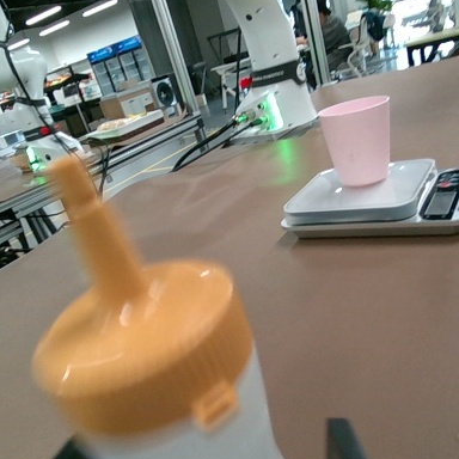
Suppose someone insists the orange cap at (148,353) is not farther from the camera than the pink cup. Are they right or wrong? Format: JSON
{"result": "right"}

If I poke the left side of the pink cup, as seen in the image, does it move closer to the orange cap at (148,353)? Format: JSON
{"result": "no"}

In a left-right flipped copy of this picture, which side would the orange cap at (148,353) be on relative to the pink cup, right or left? Format: JSON
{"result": "right"}

To touch the pink cup, would the camera have to travel farther than the orange cap at (148,353) is from it? Format: JSON
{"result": "yes"}

Because of the scale at (420,201), which side of the frame is the safe lane, right or left? Format: JSON
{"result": "left"}

Would a gripper entering from the right border of the photo reach the scale at (420,201) sooner than one entering from the left border? Format: JSON
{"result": "yes"}

